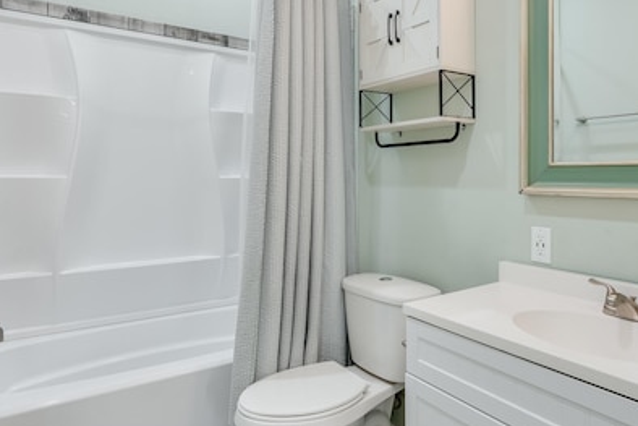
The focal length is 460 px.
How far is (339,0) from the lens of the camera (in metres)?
2.01

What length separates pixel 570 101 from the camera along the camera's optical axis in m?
1.34

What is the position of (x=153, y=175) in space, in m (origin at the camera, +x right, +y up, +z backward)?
(-0.90, 0.21, -2.58)

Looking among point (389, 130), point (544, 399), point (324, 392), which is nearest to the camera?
point (544, 399)

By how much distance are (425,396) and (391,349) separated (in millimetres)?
449

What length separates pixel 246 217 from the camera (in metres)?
1.82

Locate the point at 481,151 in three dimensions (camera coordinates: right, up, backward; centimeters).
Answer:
(59, 22, -162)

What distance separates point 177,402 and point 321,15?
165 centimetres

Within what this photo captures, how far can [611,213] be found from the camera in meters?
1.25

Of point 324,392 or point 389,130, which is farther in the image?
point 389,130

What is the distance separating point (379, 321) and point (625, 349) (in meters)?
0.84

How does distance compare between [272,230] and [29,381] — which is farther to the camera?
[29,381]

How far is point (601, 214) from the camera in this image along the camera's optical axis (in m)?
1.27

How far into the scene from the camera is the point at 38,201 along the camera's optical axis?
2.30 metres

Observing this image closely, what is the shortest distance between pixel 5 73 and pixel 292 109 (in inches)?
55.7

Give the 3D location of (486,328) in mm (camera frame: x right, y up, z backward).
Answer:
(407, -275, -1109)

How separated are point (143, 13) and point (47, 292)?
1.52 m

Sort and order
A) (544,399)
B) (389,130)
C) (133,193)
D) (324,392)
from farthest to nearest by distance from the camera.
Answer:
(133,193) > (389,130) > (324,392) > (544,399)

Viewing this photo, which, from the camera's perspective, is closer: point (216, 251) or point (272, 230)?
point (272, 230)

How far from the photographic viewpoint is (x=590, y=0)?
1280mm

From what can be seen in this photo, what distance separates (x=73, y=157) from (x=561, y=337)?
88.9 inches

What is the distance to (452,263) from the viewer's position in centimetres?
177

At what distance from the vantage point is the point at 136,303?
2.55 m
